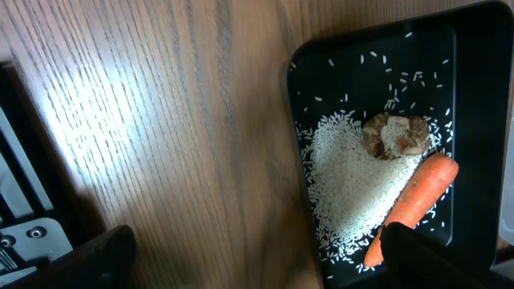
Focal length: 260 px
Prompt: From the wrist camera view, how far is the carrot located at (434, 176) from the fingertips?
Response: Something like 0.218 m.

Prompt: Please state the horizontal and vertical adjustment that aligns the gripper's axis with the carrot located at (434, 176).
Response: Move the gripper 0.163 m to the right and 0.059 m down.

